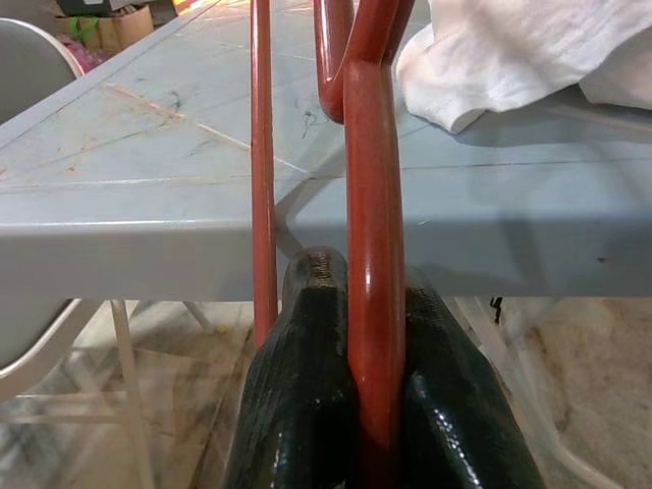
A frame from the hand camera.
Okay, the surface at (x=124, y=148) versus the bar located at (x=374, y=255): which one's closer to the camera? The bar located at (x=374, y=255).
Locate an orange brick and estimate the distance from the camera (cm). Orange brick not visible.
